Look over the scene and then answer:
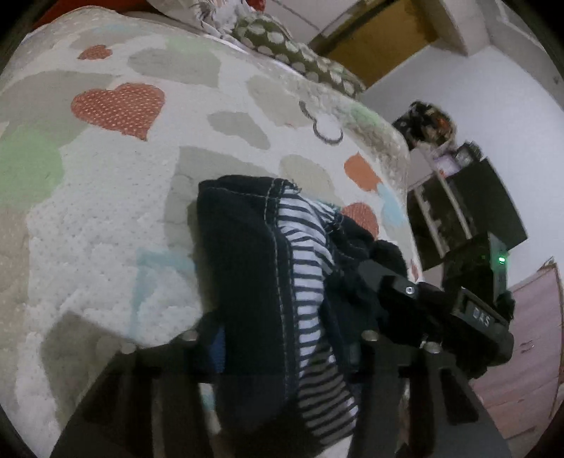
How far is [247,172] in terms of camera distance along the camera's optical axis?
172mm

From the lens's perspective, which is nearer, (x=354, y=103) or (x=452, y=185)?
(x=354, y=103)

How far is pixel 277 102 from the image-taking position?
272 mm

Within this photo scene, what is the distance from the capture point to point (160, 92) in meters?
0.150

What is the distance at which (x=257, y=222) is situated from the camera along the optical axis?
4.18 inches

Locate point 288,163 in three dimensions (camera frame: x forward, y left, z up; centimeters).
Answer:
(21.7, -0.9, 7.5)

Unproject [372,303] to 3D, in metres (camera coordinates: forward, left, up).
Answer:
(0.115, -0.054, -0.039)

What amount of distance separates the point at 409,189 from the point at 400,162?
1164 mm

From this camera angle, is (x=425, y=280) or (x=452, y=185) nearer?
(x=425, y=280)

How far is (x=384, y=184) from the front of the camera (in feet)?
1.240

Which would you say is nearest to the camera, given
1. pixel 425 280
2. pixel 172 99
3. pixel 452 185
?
pixel 172 99

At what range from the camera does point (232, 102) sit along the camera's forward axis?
0.683 ft

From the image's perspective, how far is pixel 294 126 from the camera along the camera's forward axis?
0.271 m

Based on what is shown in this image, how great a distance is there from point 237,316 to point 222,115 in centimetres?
18.8

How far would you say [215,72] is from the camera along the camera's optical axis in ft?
0.707

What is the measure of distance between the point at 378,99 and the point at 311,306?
299.9 centimetres

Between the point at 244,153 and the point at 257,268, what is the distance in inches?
4.89

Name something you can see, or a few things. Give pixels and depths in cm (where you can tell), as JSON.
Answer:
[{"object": "heart-patterned quilt", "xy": [105, 229], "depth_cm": 8.8}, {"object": "wooden door", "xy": [387, 38]}, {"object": "folded pants", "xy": [246, 267], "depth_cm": 9.9}, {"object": "spotted pillow", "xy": [300, 53], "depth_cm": 39.7}]
